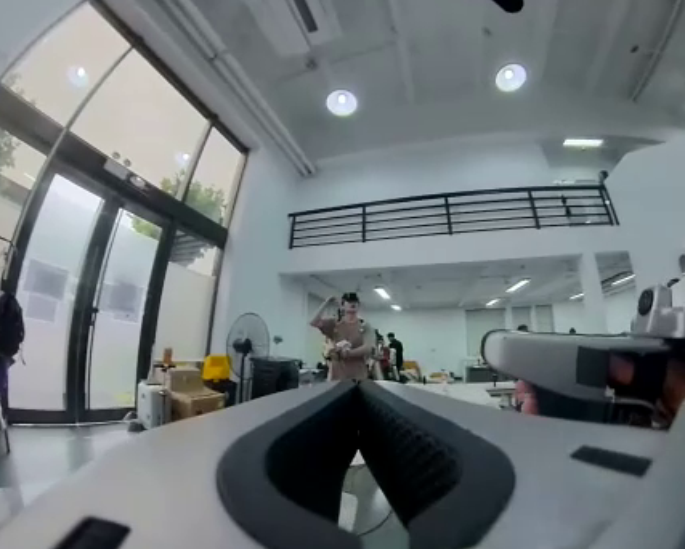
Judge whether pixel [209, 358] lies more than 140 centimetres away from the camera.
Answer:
Yes.
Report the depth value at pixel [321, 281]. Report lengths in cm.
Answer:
Around 595.7 centimetres.
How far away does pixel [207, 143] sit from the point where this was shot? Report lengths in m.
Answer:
Around 3.334 metres.
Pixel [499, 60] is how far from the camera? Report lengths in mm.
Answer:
Around 3056 millimetres.
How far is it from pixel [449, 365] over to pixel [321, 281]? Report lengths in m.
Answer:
Around 4.420 metres.
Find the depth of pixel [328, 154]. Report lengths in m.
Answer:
Around 4.938 metres.
